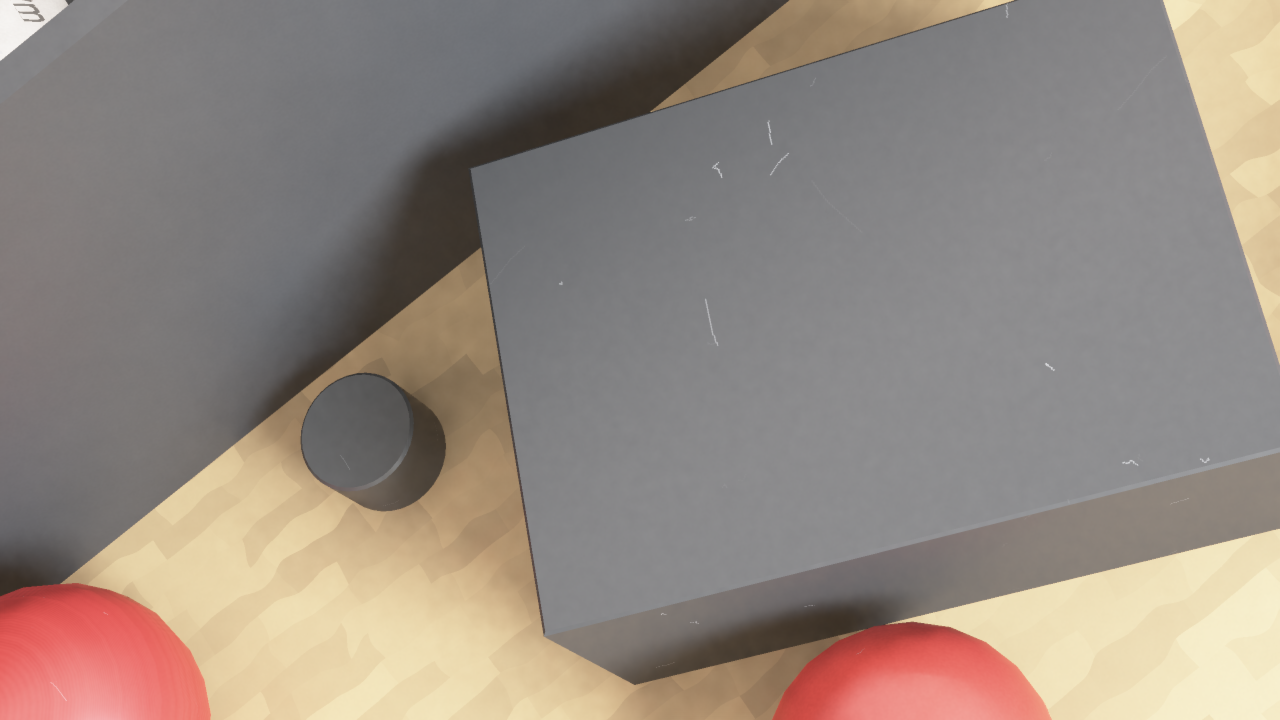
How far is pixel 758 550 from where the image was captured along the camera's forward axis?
434 mm

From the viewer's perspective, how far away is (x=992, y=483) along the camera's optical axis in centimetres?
42.3

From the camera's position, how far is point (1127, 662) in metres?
0.473

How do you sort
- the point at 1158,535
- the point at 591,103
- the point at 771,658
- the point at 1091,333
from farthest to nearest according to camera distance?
the point at 591,103 > the point at 771,658 > the point at 1158,535 > the point at 1091,333

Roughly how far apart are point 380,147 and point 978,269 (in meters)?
0.157

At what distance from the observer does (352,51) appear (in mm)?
462

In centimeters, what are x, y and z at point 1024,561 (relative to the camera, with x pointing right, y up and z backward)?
(9.0, -4.7, -45.7)

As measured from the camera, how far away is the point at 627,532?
1.456 feet

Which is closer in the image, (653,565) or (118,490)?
(653,565)

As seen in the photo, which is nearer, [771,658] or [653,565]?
[653,565]

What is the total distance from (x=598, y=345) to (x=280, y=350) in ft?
0.397

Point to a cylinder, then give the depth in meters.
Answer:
(373, 442), 0.524 meters

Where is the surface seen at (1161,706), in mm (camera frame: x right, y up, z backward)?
(125, -83, -468)

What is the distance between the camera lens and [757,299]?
45.2cm

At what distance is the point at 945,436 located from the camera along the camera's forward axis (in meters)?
0.429

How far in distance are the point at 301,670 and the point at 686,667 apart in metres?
0.112

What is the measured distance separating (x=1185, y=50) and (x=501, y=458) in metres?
0.214

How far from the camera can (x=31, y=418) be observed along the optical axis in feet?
1.636
